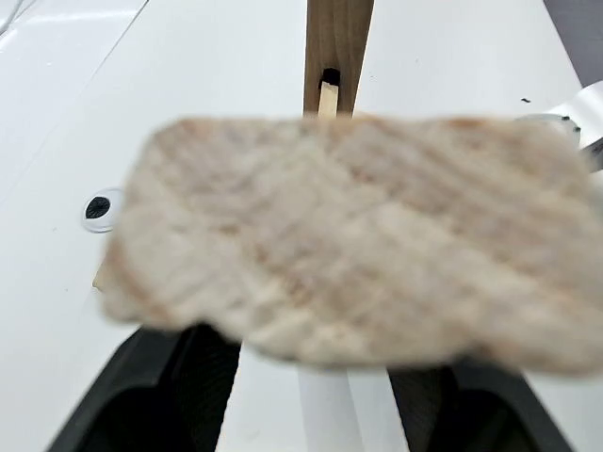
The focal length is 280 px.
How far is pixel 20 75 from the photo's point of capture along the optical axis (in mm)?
401

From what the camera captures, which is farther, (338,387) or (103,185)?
(103,185)

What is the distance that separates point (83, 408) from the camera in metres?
0.050

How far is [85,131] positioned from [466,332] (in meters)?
0.446

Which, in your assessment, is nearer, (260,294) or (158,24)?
(260,294)

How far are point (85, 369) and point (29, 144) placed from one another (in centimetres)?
29.1

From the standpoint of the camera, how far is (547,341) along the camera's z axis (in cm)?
5.9

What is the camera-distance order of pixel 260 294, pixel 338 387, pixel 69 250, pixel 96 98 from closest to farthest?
1. pixel 260 294
2. pixel 338 387
3. pixel 69 250
4. pixel 96 98

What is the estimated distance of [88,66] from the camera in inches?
15.86

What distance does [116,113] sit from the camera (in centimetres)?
35.8

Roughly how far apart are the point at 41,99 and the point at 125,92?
0.376 ft

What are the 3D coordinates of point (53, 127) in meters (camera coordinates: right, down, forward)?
(-0.314, -0.147, 0.350)

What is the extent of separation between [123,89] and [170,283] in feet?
1.434

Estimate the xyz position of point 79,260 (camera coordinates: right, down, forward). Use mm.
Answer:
(-217, 13, 272)

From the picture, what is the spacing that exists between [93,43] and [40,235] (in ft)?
1.093

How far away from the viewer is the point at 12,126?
0.355 meters

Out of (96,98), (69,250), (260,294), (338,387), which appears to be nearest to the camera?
(260,294)

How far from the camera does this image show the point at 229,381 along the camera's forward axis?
3.16 inches

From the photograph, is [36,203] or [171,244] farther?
[36,203]

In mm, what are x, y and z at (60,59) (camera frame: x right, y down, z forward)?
(-362, -274, 412)

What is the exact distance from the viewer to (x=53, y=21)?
1.523ft

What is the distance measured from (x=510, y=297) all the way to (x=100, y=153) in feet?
1.339

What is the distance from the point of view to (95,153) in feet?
1.085
